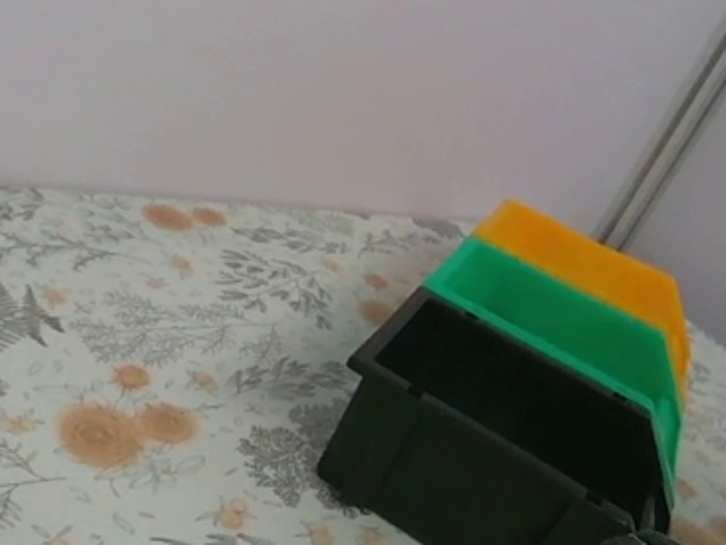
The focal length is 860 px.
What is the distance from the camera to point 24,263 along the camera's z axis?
0.52m

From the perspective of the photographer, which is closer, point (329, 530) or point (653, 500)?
point (329, 530)

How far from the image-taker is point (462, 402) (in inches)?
21.34

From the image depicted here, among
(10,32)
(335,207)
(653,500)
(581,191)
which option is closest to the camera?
(653,500)

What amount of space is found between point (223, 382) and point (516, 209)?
320 mm

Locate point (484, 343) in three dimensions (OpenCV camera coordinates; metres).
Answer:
(0.066, 0.041, 0.524)

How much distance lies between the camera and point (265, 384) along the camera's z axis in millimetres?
520

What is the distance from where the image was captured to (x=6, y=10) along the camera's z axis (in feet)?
1.74

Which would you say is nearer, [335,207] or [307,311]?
[307,311]

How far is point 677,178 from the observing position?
0.99m

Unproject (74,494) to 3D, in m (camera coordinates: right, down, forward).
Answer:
(-0.133, 0.103, 0.381)

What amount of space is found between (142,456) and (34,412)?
5.9cm

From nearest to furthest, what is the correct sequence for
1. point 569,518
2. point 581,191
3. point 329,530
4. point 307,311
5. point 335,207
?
point 569,518 → point 329,530 → point 307,311 → point 335,207 → point 581,191

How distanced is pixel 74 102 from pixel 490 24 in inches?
14.37

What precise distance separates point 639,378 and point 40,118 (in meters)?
0.45

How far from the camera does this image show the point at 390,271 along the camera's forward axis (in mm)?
728

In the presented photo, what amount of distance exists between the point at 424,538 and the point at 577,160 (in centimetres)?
57.6

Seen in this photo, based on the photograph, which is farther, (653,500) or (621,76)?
(621,76)

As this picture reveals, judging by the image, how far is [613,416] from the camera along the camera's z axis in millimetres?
512

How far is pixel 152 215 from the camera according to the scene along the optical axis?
2.132ft

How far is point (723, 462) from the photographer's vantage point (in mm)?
669

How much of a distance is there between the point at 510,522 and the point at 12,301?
11.71 inches

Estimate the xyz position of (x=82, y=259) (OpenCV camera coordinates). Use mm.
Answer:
(-188, -9, 554)
